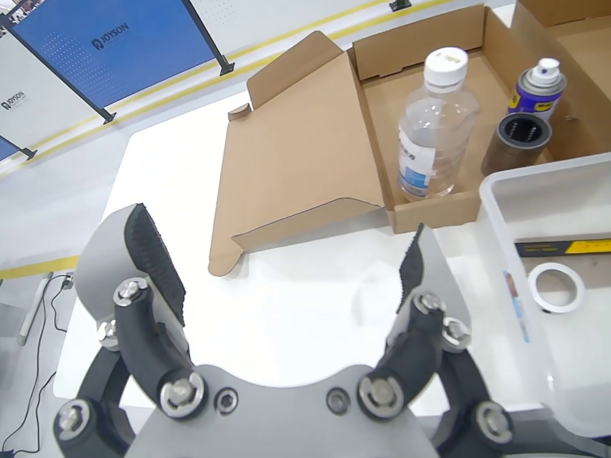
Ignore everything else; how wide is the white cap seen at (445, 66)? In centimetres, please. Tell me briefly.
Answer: Just about 3.0 cm.
